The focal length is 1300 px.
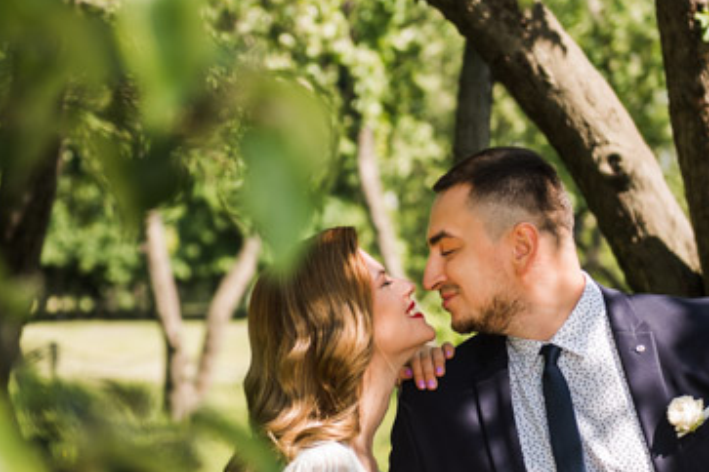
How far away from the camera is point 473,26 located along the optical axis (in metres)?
4.09

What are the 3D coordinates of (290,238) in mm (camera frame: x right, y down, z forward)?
(-32, 1, 638)

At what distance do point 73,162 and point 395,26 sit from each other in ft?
23.1

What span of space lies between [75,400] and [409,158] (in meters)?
22.2

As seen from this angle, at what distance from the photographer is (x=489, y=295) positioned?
3.23m

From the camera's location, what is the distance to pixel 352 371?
312 cm

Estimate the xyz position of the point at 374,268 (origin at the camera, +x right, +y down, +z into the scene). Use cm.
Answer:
(5, 8, 329)

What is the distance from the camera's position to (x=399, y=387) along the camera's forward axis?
336 cm

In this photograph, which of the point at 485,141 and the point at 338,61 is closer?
the point at 485,141

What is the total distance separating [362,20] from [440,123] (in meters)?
15.7

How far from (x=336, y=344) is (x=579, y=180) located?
143 centimetres

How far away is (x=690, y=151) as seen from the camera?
14.2 ft

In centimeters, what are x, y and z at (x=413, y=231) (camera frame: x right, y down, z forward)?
(120, -10, 2710)

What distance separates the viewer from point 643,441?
3.08 m

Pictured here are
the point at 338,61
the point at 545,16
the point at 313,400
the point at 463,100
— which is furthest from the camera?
the point at 338,61

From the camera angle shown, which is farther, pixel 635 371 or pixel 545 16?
pixel 545 16

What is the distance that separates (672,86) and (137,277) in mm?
48329

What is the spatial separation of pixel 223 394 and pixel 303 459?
70.9 feet

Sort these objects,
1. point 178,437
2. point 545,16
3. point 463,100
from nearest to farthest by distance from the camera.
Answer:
point 178,437 < point 545,16 < point 463,100

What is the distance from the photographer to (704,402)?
3.11m

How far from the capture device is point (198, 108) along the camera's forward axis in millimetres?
868

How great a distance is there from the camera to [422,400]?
323cm

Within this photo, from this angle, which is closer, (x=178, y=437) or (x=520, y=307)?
(x=178, y=437)
